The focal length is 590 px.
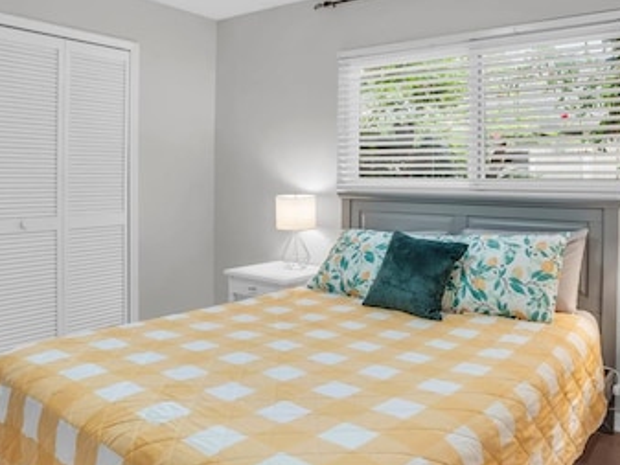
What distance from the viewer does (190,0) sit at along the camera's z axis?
420 centimetres

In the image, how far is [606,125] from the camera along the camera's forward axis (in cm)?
296

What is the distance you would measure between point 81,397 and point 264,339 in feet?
2.53

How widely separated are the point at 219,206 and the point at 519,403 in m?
3.36

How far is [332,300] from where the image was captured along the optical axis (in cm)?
306

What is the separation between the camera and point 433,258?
2771 millimetres

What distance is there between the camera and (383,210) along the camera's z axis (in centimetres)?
372

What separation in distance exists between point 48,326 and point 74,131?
4.20 feet

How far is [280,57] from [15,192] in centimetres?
204

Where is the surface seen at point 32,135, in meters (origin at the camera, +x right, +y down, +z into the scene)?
(-1.74, -0.62, 3.68)

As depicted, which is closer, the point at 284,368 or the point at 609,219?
the point at 284,368

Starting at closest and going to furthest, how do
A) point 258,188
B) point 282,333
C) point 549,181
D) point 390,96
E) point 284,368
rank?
point 284,368 < point 282,333 < point 549,181 < point 390,96 < point 258,188

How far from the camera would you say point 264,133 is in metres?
4.49

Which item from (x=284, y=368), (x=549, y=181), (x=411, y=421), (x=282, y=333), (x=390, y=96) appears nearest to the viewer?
(x=411, y=421)

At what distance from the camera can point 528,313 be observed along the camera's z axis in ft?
8.62

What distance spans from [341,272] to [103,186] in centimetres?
191

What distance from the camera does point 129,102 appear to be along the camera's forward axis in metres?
4.16

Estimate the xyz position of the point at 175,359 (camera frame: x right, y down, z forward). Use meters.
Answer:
(-0.47, 0.44, 2.13)

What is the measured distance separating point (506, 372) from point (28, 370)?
5.26 feet

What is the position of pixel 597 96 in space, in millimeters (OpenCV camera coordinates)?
(1502, -713, 2982)

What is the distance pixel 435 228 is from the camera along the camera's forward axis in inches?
136

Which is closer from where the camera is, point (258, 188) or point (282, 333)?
point (282, 333)
